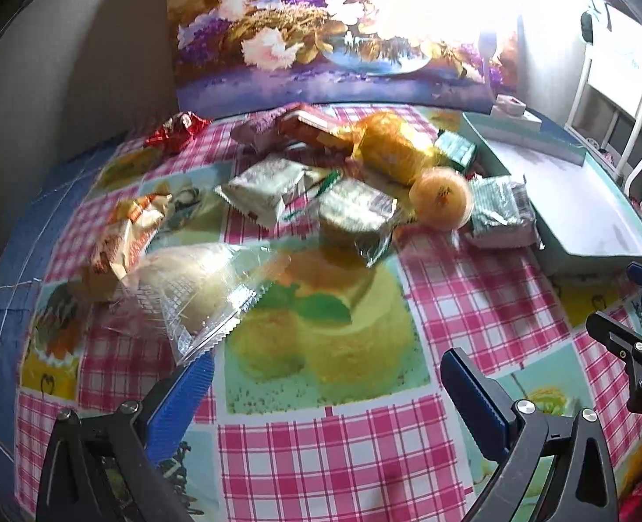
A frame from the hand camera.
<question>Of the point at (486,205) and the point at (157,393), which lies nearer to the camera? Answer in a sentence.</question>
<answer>Between the point at (486,205) and the point at (157,393), the one that comes first in depth is the point at (157,393).</answer>
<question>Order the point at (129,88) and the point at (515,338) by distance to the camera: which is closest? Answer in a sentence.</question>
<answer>Between the point at (129,88) and the point at (515,338), the one more in the foreground is the point at (515,338).</answer>
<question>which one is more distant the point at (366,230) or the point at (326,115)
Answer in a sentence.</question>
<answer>In this photo, of the point at (366,230) and the point at (326,115), the more distant one is the point at (326,115).</answer>
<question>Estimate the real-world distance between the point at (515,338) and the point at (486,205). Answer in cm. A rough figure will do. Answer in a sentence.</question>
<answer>As the crow flies, the point at (515,338) to the point at (486,205) is 10 cm.</answer>
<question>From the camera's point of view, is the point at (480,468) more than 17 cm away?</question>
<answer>No.</answer>
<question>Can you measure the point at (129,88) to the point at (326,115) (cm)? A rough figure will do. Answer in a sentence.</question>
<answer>Taking depth into account, the point at (129,88) and the point at (326,115) are 45 cm apart.</answer>
